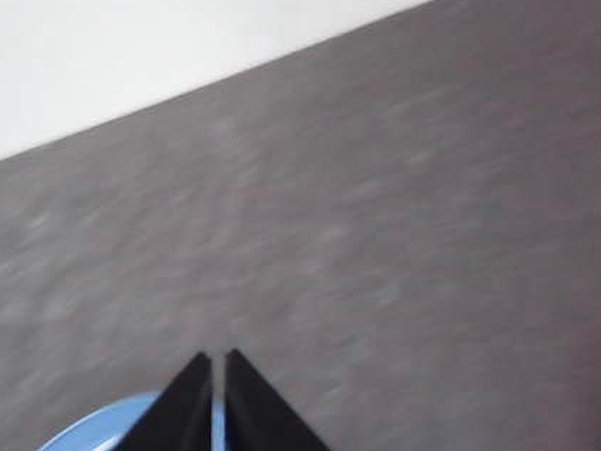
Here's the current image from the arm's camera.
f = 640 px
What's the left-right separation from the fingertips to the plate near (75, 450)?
8.4 cm to the left or so.
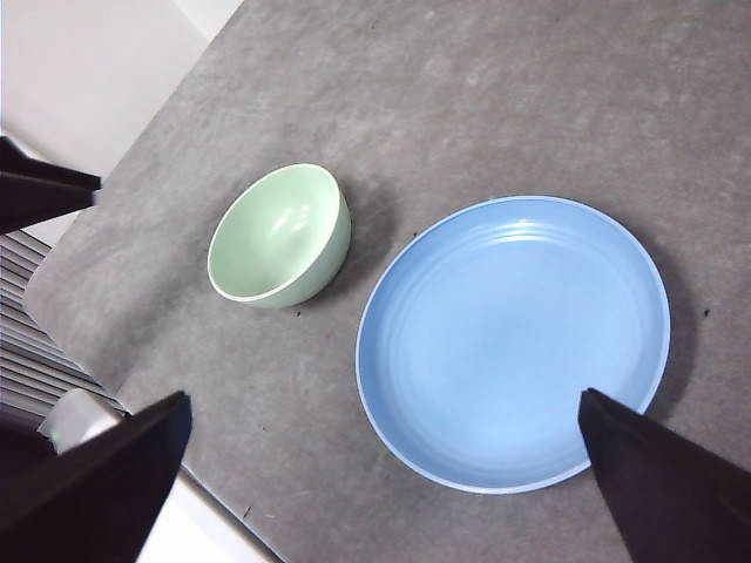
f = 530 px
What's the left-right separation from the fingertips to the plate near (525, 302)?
9.4 cm to the right or so.
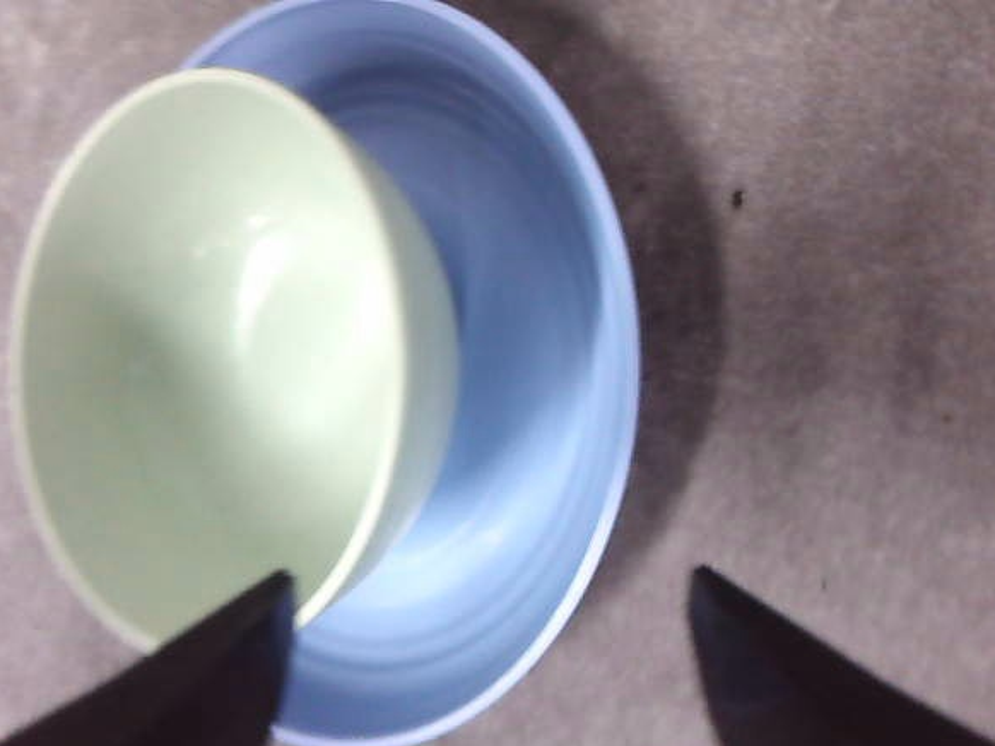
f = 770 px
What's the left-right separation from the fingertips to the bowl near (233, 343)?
8.2 cm to the left or so.
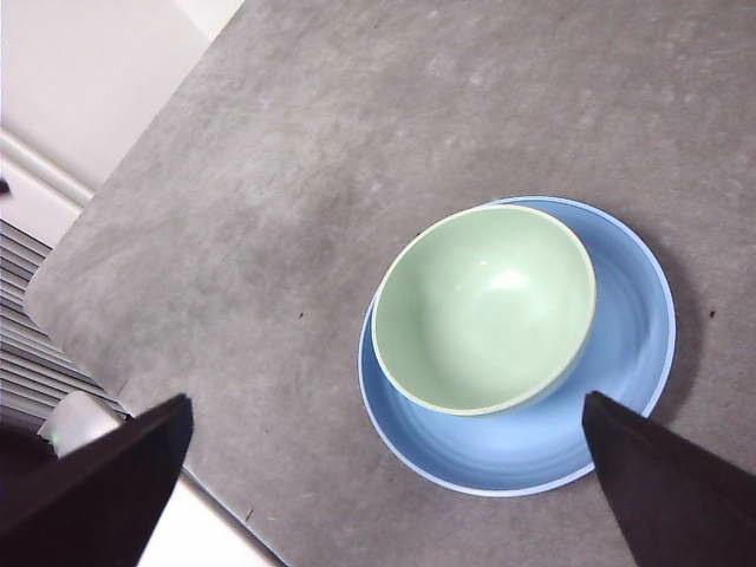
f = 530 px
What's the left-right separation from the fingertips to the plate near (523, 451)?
7.8 cm to the right or so.
